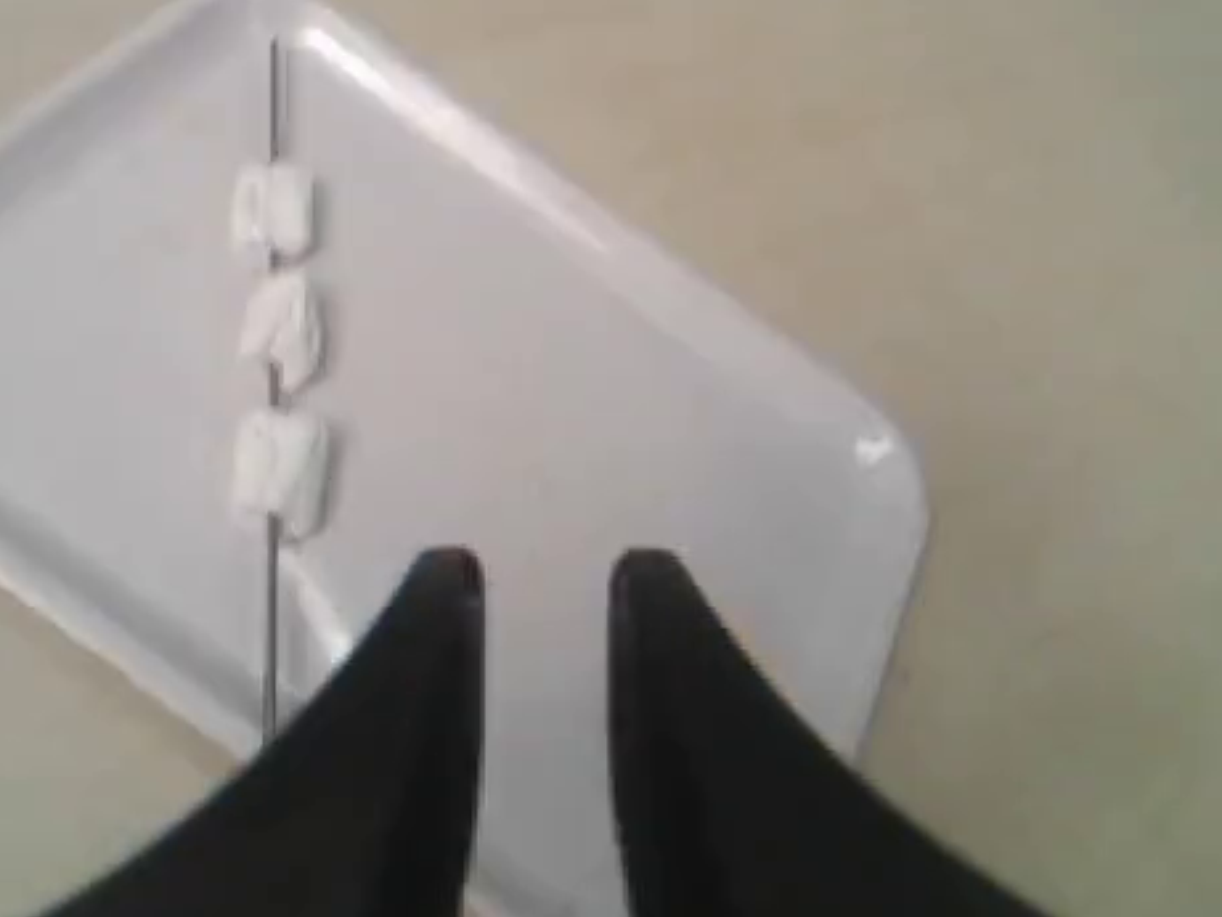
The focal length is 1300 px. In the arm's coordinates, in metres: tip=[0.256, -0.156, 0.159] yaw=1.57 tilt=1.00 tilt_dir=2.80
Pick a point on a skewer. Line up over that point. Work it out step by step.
Skewer: pixel (271, 632)
Where the gripper would land: (124, 886)
Offset right in the picture ≈ 0.023 m
Offset up in the picture ≈ 0.052 m
Picture right, in the arm's axes = (cos(yaw), sin(yaw)) = (cos(1.57), sin(1.57)) = (0.001, 1.000)
Picture up, in the arm's axes = (-sin(yaw), cos(yaw)) = (-1.000, 0.001)
Move = offset right × picture right + offset up × picture up = 0.023 × (0.001, 1.000) + 0.052 × (-1.000, 0.001) = (-0.052, 0.023) m
New position = tip + move = (0.256, -0.156) + (-0.052, 0.023) = (0.204, -0.133) m
Distance to move = √((-0.052)² + 0.023²) = 0.057 m
Lined up before moving (within 0.02 m)? 0.057 ≥ 0.02, so no
